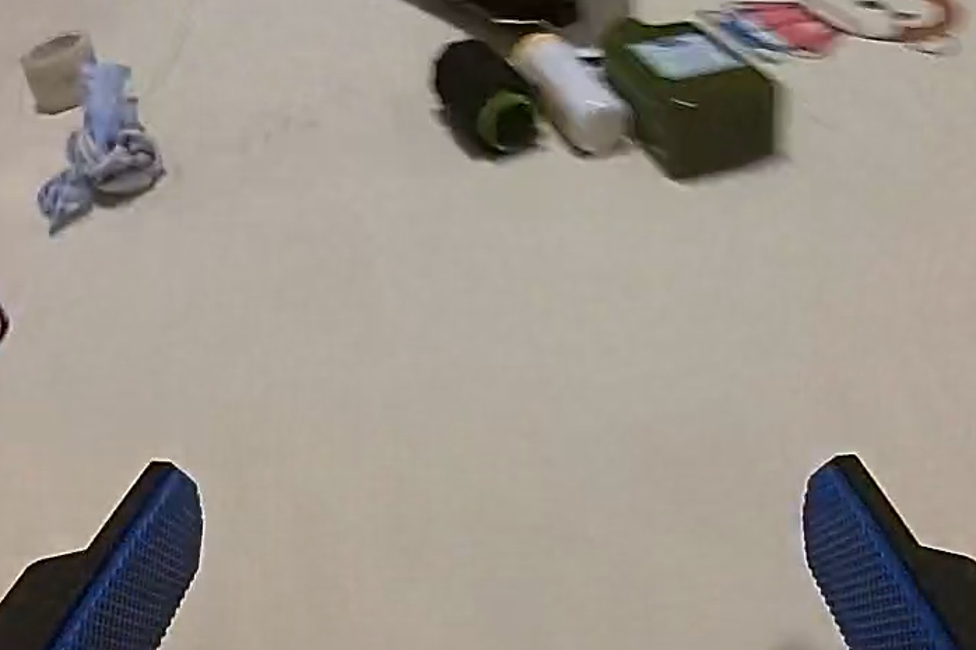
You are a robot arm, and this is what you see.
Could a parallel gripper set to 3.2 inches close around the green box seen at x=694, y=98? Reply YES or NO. YES
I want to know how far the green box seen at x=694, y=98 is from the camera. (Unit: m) 0.250 meters
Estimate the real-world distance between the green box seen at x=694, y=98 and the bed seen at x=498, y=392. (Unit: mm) 108 millimeters
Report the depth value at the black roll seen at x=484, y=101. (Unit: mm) 275 millimeters
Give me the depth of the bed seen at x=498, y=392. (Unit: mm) 203 millimeters
